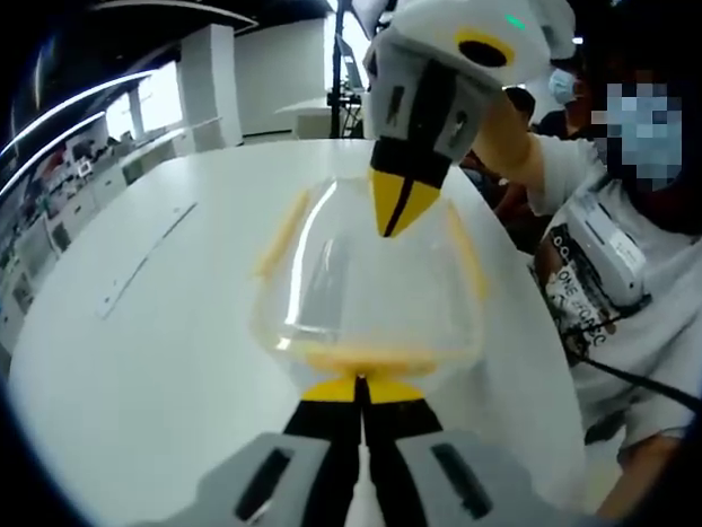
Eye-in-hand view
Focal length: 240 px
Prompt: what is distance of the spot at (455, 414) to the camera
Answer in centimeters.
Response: Close to 14.0 cm.

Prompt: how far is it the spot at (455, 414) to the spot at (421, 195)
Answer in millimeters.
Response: Around 162 mm, point to point.

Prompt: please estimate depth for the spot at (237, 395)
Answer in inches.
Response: The camera is 6.0 in from the spot at (237, 395).

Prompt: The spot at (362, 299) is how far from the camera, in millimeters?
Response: It's 227 mm away.

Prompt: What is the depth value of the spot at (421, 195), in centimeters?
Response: Depth: 14.8 cm.

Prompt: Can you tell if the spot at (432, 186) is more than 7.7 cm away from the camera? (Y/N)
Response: Y

